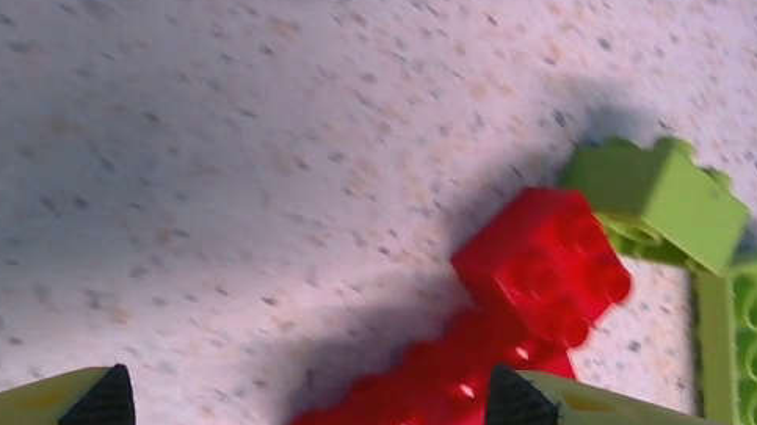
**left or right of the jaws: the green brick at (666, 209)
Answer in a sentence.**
For the green brick at (666, 209), it's right.

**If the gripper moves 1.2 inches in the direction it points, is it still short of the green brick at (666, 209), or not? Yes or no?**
yes

